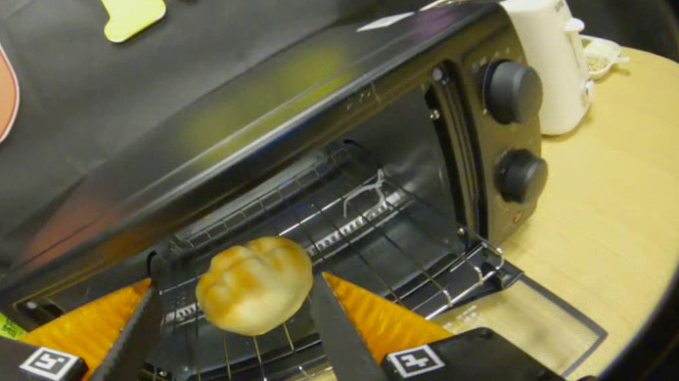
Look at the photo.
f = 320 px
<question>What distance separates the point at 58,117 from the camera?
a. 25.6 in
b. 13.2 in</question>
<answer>b</answer>
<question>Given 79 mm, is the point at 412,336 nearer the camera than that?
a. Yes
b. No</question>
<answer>b</answer>
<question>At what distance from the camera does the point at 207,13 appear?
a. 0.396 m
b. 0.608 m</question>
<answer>a</answer>
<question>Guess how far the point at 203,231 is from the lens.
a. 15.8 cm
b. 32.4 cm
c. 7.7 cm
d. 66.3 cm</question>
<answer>b</answer>
